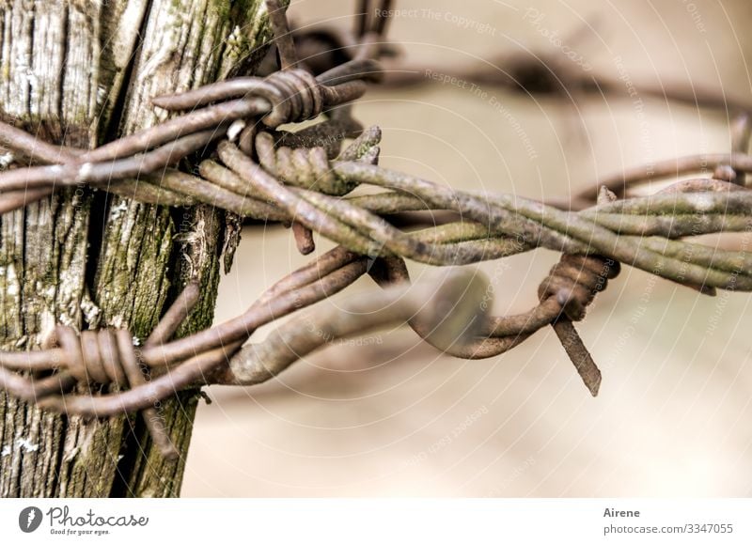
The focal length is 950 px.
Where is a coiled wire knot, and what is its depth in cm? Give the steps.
Location: (110, 369)
Opposite edges: (63, 325), (178, 455)
Size in pixels = sqrt((178 - 63)^2 + (455 - 325)^2) = 174 px
Physical size: about 3.2 cm
Depth = focal length * physical size / size in pixels = 950 * 3.2 / 174 = 17.5 cm
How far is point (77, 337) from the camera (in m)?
0.177
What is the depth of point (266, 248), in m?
0.223
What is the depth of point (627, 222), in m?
0.176
